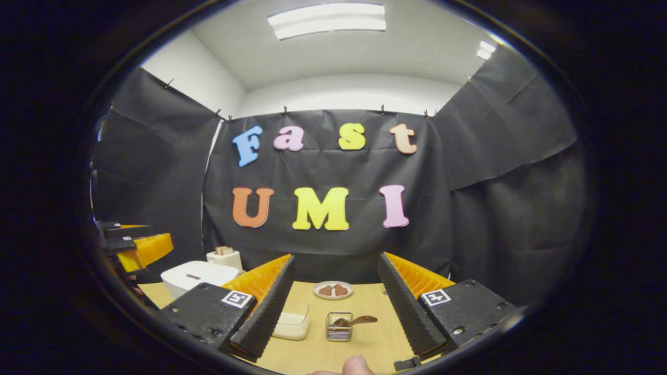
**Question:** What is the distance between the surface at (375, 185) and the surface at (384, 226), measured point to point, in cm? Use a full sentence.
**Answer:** In the real scene, the surface at (375, 185) and the surface at (384, 226) are separated by 31.2cm, point to point.

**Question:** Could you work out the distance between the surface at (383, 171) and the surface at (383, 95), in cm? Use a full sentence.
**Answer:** Measured point to point, the surface at (383, 171) and the surface at (383, 95) are 133.9cm apart.

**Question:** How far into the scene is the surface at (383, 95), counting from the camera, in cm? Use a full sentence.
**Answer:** The camera sees the surface at (383, 95) at a depth of 168.5cm.

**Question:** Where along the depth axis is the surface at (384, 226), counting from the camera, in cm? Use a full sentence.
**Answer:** Along the camera's viewing axis, the surface at (384, 226) is 98.6cm out.

